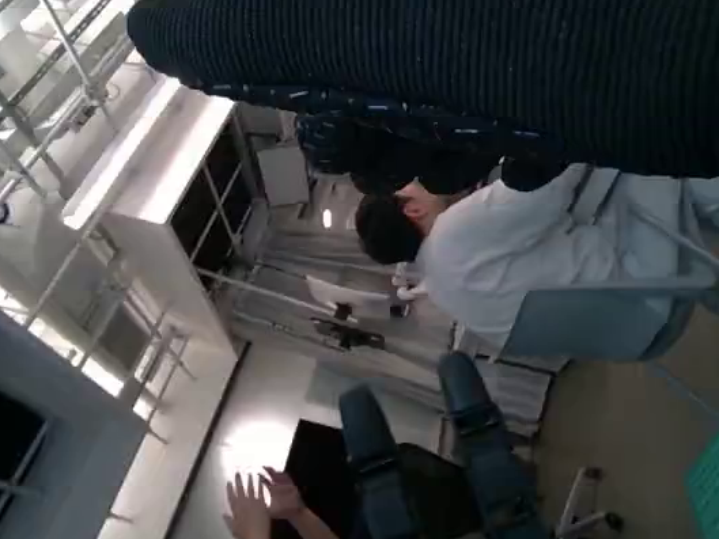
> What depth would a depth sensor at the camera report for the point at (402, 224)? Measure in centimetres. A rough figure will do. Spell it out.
one hundred twenty-seven centimetres
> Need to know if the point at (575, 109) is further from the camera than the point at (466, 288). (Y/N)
N
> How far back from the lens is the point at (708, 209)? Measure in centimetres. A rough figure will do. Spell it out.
one hundred thirteen centimetres
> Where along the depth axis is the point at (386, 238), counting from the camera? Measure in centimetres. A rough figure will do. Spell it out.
one hundred twenty-eight centimetres
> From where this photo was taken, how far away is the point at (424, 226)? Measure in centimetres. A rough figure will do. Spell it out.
one hundred twenty-eight centimetres
